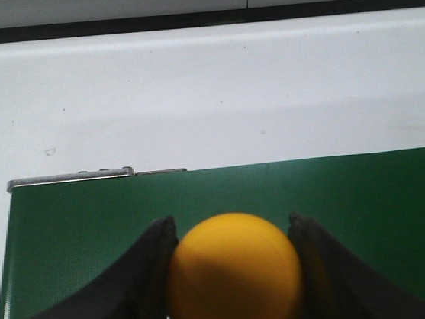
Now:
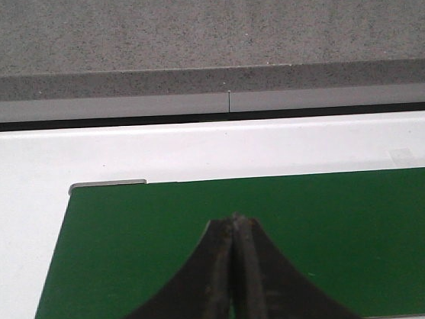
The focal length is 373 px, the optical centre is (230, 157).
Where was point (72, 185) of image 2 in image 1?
[10, 183]
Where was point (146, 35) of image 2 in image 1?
out of view
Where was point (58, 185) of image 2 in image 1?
[0, 144]
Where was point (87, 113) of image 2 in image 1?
[23, 18]
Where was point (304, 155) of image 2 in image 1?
[365, 82]
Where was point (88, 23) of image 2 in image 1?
out of view
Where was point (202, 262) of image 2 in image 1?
on the gripper
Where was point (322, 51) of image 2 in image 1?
out of view
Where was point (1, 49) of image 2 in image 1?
out of view
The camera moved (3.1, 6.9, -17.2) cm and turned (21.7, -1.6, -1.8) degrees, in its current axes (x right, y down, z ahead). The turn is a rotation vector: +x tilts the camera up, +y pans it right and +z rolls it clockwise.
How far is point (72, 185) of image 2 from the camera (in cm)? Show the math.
In image 1: (10, 183)
Lens distortion: small
With the camera's turn undone = (10, 183) rotated by (-21.7, 1.6, 1.8) degrees = (-1, 327)
Disparity in y = 327 - 185 = 142 px
Pixels from centre = 327 - 157 = 170 px
Depth = (focal length × move down - pixels from centre × move ahead) / disparity = (373 × 6.9 - 170 × (-17.2)) / 142 = (2573.7 - (-2924)) / 142 = 5497.7 / 142 = 38.7 cm
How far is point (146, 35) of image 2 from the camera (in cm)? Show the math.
In image 1: out of view, so can't triangulate
Depth ≈ 54.1 cm
